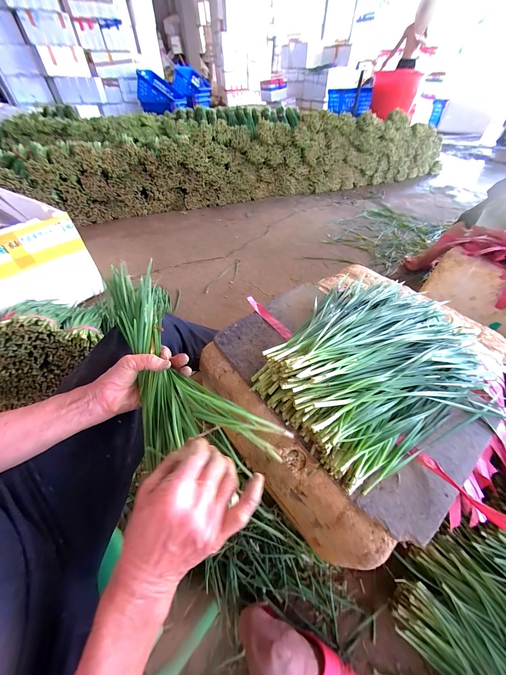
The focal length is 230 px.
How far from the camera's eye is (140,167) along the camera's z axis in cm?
145.5

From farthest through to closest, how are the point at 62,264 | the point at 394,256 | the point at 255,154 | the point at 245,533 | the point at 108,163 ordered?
the point at 255,154 → the point at 108,163 → the point at 394,256 → the point at 62,264 → the point at 245,533

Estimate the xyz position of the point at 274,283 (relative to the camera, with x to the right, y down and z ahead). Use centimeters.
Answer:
(10.9, -28.0, 121.0)

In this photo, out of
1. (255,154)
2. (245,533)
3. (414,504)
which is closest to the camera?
(414,504)

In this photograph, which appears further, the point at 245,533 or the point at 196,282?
the point at 196,282

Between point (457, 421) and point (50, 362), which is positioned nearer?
point (457, 421)

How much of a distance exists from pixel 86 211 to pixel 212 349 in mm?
1636

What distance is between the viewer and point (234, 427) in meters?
0.301

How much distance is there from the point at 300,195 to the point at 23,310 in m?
1.925

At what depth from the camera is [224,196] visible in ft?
5.745

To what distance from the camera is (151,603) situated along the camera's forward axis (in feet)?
0.629

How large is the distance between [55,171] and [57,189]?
9.1cm

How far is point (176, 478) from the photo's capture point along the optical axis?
21.0 centimetres

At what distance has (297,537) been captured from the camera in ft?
1.645

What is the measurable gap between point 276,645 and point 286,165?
216.0cm

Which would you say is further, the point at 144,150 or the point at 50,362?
the point at 144,150

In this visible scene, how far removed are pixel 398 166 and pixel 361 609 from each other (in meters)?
2.723

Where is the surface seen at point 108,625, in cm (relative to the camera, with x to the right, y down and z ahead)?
(-10.9, 21.8, 17.7)

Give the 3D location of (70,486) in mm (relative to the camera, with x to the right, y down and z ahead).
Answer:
(-236, 192, 304)

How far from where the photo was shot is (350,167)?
1.876 metres

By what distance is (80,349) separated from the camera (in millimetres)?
649

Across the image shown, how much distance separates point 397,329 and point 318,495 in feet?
0.963

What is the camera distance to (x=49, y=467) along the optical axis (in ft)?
1.008
